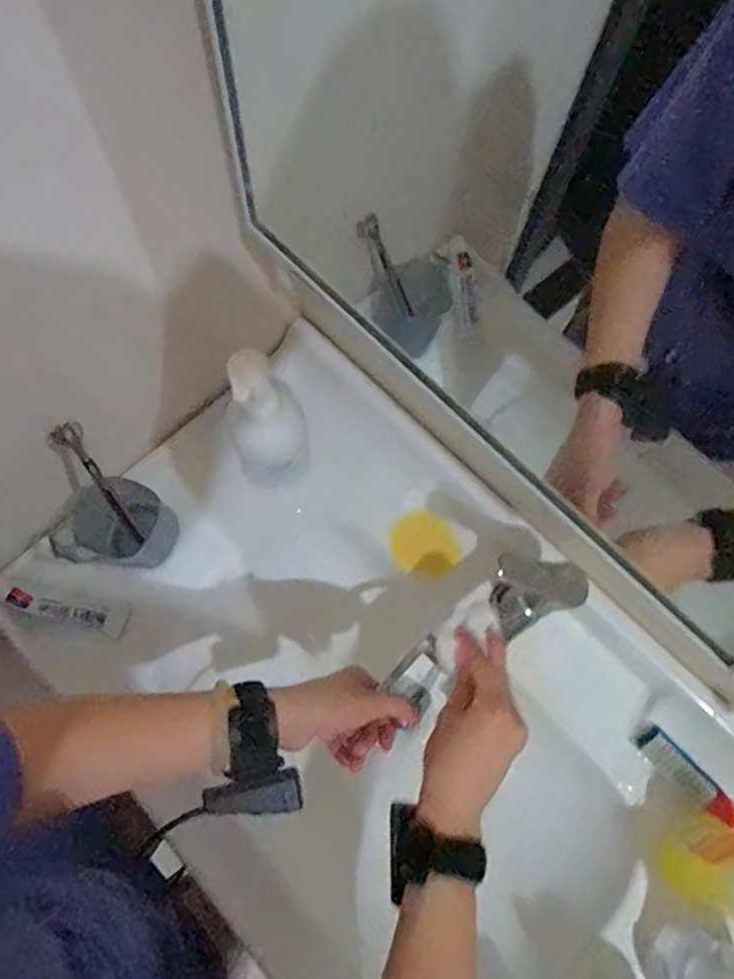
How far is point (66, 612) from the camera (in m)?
0.57
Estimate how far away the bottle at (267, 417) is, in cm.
56.9
